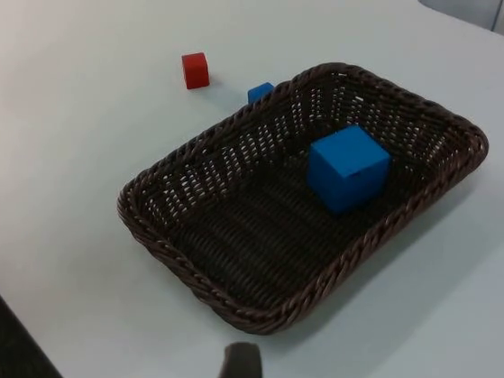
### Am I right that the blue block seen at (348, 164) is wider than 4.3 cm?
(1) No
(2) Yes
(2) Yes

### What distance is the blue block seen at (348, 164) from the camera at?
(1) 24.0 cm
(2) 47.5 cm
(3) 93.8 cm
(2) 47.5 cm

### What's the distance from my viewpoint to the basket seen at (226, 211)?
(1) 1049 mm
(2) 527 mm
(2) 527 mm

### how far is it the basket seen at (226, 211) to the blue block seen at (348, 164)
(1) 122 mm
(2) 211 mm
(1) 122 mm

